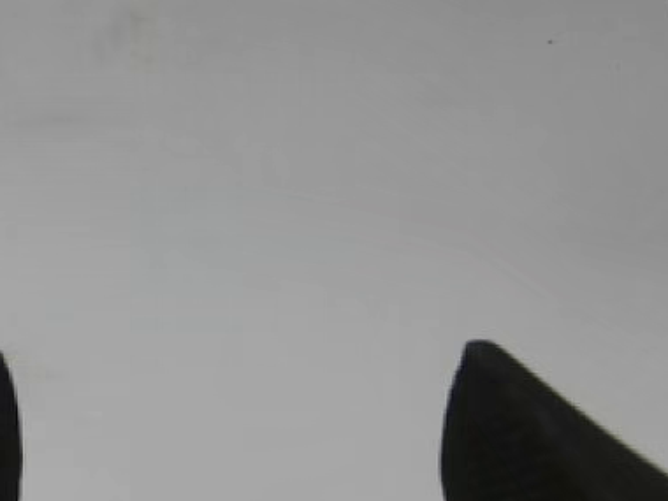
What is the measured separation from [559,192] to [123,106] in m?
0.219

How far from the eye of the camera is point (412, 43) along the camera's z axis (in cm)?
48.2

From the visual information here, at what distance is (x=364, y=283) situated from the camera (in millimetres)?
385

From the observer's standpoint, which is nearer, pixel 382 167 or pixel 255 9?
pixel 382 167

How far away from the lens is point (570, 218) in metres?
0.422

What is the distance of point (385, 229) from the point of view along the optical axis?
0.404m

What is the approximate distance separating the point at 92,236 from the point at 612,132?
268 mm

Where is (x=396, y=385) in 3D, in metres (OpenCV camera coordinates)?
(0.025, 0.055, 0.358)

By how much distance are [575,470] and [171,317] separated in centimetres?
28.7

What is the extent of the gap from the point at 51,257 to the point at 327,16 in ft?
0.706

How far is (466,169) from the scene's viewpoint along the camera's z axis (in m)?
0.432

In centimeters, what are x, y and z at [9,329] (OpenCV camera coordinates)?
(-13.4, 3.3, 34.7)

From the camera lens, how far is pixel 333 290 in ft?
1.248

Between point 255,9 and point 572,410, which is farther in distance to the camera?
point 255,9

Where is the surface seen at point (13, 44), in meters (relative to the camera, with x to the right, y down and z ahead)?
(-0.170, -0.109, 0.444)

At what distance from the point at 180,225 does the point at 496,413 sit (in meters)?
0.300

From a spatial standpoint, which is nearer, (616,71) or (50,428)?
(50,428)

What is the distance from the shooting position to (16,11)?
45.9 cm

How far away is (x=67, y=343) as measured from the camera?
0.347m

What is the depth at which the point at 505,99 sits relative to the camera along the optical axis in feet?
1.524

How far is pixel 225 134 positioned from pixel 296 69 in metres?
0.061

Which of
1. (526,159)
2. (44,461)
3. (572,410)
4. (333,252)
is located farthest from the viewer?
(526,159)

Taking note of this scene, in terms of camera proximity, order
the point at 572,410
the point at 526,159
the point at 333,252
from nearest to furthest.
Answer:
the point at 572,410, the point at 333,252, the point at 526,159
